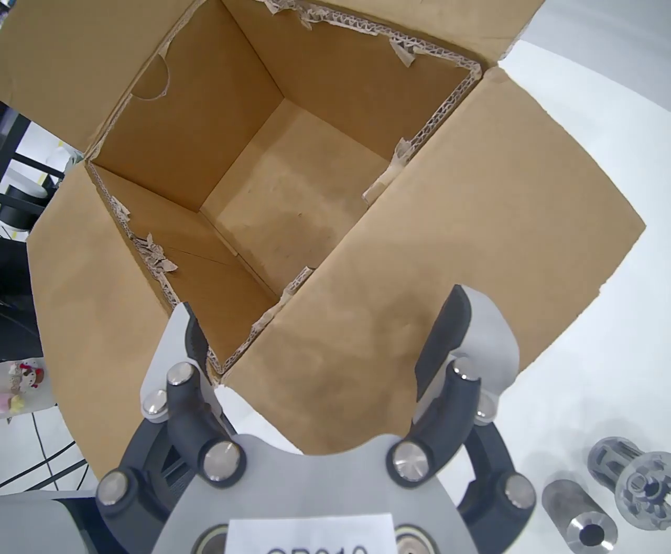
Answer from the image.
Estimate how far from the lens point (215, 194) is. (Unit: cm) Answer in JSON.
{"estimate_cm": 38.9}
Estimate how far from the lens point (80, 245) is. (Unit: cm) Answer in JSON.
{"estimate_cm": 21.6}
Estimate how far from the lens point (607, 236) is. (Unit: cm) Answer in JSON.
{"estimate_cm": 11.3}
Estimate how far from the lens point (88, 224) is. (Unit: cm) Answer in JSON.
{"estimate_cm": 22.0}
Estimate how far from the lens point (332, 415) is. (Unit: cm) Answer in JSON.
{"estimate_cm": 14.2}
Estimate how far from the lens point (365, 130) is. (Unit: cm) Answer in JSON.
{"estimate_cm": 28.1}
